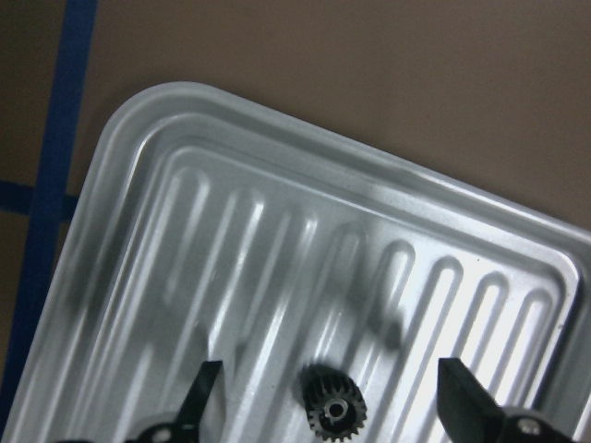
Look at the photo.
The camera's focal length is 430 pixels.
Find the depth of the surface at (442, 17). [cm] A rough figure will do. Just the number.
16

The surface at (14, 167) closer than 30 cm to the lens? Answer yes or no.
yes

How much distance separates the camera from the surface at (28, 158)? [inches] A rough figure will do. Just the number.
6

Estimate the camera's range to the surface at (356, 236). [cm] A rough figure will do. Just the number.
16

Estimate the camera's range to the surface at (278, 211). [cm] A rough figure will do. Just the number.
16

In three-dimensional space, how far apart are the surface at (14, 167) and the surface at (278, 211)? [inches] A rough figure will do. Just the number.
4

